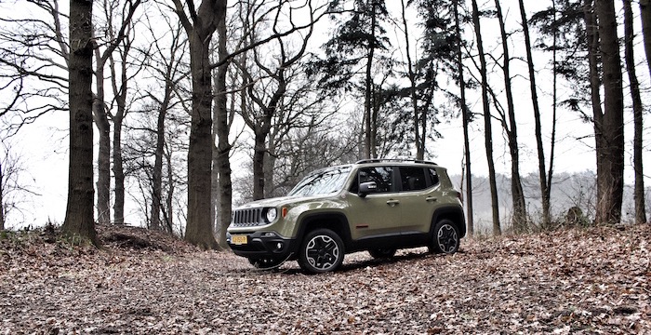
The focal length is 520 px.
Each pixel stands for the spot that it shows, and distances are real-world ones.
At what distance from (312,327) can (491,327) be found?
65.8 inches

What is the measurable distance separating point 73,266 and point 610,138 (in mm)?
10983

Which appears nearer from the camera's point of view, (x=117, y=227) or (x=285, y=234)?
(x=285, y=234)

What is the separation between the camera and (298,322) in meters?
5.25

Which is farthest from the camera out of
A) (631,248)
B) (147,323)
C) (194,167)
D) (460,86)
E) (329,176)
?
(460,86)

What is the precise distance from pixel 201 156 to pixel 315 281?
755 centimetres

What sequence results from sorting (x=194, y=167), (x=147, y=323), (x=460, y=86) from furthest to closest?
(x=460, y=86) > (x=194, y=167) > (x=147, y=323)

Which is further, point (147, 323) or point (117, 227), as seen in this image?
point (117, 227)

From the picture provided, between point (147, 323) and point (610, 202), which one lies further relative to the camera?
point (610, 202)

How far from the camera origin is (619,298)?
4.90 meters

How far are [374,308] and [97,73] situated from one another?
18796 millimetres

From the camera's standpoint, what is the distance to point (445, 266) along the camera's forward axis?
859 centimetres

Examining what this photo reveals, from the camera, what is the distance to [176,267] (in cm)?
1020

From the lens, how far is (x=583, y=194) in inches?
475

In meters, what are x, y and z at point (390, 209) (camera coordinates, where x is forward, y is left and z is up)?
(9.60, -1.19, -0.78)

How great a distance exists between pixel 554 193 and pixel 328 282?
19.2 meters

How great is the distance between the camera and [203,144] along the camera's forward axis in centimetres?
1436

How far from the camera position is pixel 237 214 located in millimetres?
9453

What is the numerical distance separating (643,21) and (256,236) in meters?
8.07

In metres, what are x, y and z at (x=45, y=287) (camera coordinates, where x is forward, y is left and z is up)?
(7.39, 3.98, -1.70)

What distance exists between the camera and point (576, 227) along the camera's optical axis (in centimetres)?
1120

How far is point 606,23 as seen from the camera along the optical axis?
11.2 meters

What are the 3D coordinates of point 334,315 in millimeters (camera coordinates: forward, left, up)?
(5504, -93, -1568)
